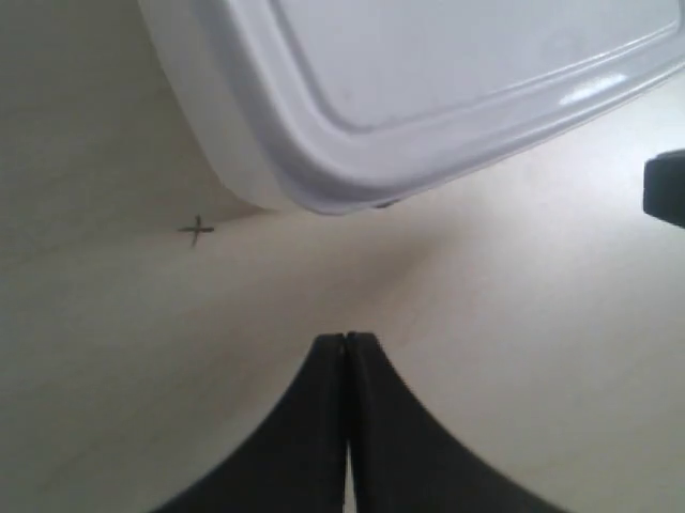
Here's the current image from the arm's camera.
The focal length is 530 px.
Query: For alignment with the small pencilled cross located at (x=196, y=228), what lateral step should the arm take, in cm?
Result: left 4.6
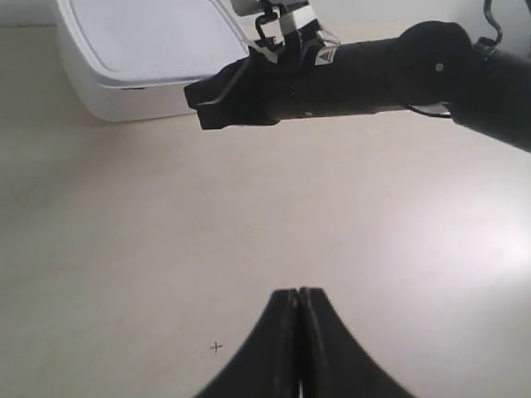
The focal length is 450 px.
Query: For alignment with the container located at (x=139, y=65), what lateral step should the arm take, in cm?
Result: left 14.7
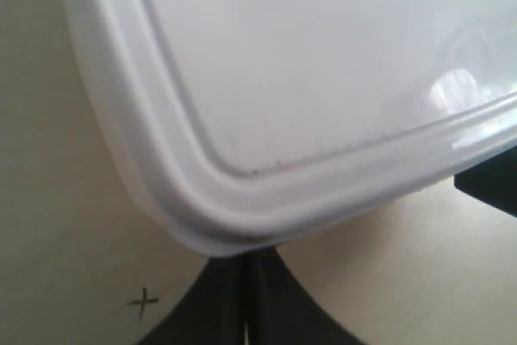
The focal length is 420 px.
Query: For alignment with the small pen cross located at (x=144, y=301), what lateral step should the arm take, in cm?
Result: left 3.5
